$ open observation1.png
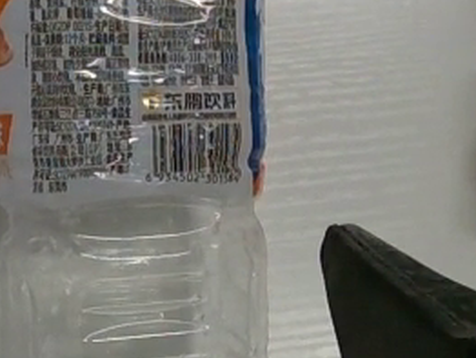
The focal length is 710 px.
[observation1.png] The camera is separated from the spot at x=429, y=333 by 98 mm.
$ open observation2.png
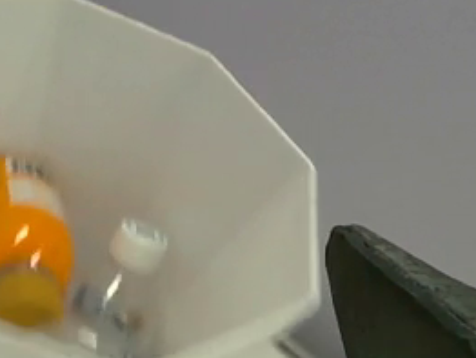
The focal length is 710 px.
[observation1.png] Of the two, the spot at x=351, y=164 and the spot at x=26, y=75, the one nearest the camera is the spot at x=26, y=75.
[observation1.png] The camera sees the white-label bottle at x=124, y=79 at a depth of 144 mm.
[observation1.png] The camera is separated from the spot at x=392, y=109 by 233 mm.
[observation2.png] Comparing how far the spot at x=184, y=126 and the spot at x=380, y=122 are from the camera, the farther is the spot at x=380, y=122.
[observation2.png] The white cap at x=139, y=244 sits 393 mm from the camera.
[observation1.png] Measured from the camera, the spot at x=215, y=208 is 157 mm away.
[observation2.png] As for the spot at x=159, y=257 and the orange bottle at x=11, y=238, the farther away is the spot at x=159, y=257.
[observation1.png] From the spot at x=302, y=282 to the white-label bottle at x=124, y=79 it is 110 mm.
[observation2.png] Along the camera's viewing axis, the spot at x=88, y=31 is 365 mm out.
